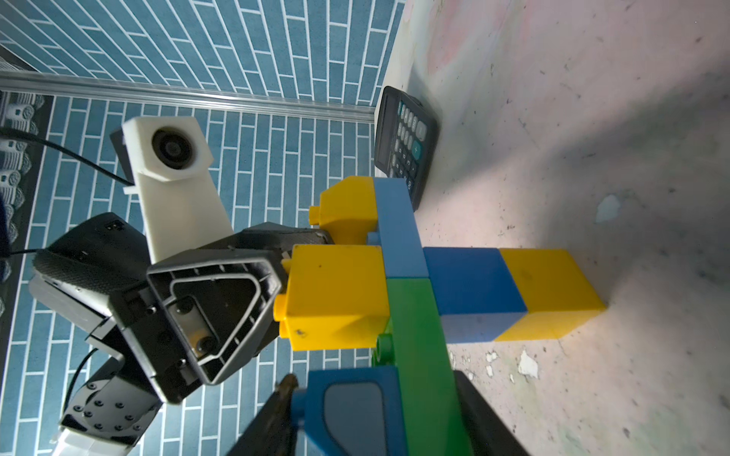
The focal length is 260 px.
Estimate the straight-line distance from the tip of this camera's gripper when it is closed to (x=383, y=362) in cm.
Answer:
0.8

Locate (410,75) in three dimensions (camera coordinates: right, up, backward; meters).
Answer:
(0.066, 0.235, -0.401)

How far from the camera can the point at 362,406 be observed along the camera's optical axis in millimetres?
78

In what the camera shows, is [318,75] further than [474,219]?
Yes

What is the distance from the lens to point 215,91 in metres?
0.693

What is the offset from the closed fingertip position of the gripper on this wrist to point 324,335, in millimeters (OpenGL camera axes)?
(-18, 13, -9)

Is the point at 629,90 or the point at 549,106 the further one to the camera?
the point at 549,106

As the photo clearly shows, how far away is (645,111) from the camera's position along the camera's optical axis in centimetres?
10.1

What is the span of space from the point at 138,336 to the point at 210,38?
0.638 metres

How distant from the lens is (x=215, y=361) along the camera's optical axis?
0.133 m

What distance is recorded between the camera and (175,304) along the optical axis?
0.128 m

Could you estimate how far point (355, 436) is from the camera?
2.92 inches

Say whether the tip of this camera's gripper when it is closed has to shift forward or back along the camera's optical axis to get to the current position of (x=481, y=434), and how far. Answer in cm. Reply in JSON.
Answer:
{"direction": "back", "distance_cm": 2.9}

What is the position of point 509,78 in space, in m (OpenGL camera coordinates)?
(0.098, 0.103, -0.179)

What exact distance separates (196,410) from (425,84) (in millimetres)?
813

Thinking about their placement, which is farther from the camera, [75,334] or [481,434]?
[75,334]

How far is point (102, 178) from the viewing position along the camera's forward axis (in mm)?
634

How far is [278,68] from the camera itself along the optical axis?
2.043 feet

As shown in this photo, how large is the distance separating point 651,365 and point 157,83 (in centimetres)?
95.7

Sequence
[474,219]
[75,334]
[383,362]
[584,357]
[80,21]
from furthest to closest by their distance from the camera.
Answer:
[75,334]
[80,21]
[474,219]
[584,357]
[383,362]

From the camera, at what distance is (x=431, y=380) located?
84 millimetres

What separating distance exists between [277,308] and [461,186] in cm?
20.0

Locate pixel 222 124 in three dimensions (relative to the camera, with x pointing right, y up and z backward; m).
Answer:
(-0.406, 0.291, -0.712)

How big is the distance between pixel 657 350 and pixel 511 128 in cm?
13.5

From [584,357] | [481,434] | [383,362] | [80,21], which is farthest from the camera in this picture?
[80,21]

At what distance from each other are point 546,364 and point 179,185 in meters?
0.235

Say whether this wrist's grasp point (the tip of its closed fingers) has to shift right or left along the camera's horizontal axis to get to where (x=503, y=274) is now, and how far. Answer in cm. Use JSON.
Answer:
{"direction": "right", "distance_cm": 6.1}
